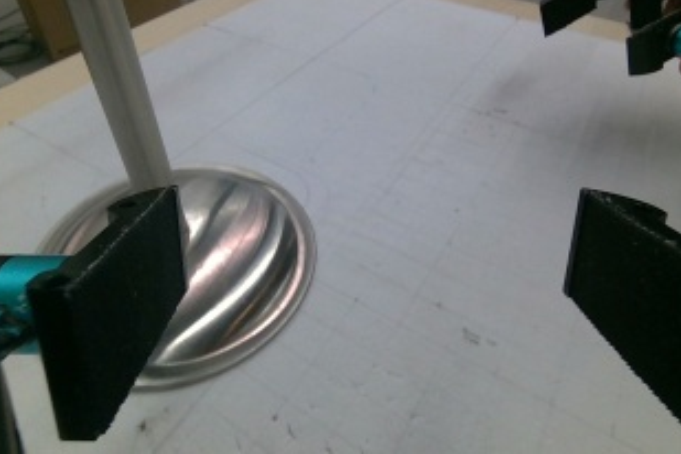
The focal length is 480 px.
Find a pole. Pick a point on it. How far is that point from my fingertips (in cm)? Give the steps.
Where the fingertips would meet: at (369, 221), depth ≈ 11.4 cm
Pole: at (109, 58), depth ≈ 17.2 cm
Forward = object depth - fingertip depth = 17.2 - 11.4 = 5.8 cm
Right of the fingertips ≈ -8.9 cm
Down from the fingertips ≈ -5.5 cm
Total distance = √(forward² + right² + down²) = √(5.8² + (-8.9)² + (-5.5)²) = 12.0 cm
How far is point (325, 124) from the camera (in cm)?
34.8
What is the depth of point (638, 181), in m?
0.308
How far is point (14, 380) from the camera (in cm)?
20.3
